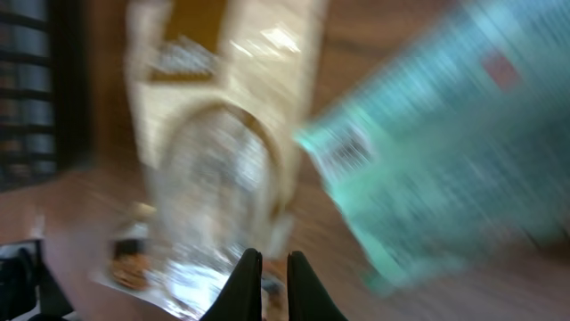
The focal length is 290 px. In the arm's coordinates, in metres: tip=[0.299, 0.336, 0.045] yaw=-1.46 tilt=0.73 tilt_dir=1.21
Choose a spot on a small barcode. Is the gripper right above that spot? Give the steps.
Small barcode: at (347, 156)
Going straight down, the gripper lands at: (353, 222)
Gap right in the image ≈ -0.004 m
Gap up in the image ≈ 0.032 m
Image right, in the arm's axes = (cos(yaw), sin(yaw)) = (cos(-1.46), sin(-1.46)) = (0.111, -0.994)
Image up, in the arm's axes = (-sin(yaw), cos(yaw)) = (0.994, 0.111)
Move = gap right × image right + gap up × image up = -0.004 × (0.111, -0.994) + 0.032 × (0.994, 0.111) = (0.031, 0.008) m
New position = tip + move = (0.299, 0.336) + (0.031, 0.008) = (0.330, 0.344) m
Length of the move = √(0.031² + 0.008²) = 0.032 m
Lined up (within 0.02 m)? 0.032 ≥ 0.02, so no
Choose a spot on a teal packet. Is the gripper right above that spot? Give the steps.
Teal packet: at (438, 148)
Going straight down, the gripper lands at: (353, 222)
Gap right in the image ≈ 0.034 m
Gap up in the image ≈ 0.037 m
Image right, in the arm's axes = (cos(yaw), sin(yaw)) = (cos(-1.46), sin(-1.46)) = (0.111, -0.994)
Image up, in the arm's axes = (-sin(yaw), cos(yaw)) = (0.994, 0.111)
Move = gap right × image right + gap up × image up = 0.034 × (0.111, -0.994) + 0.037 × (0.994, 0.111) = (0.041, -0.030) m
New position = tip + move = (0.299, 0.336) + (0.041, -0.030) = (0.340, 0.306) m
Length of the move = √(0.041² + (-0.030)²) = 0.051 m
Lined up (within 0.02 m)? 0.051 ≥ 0.02, so no
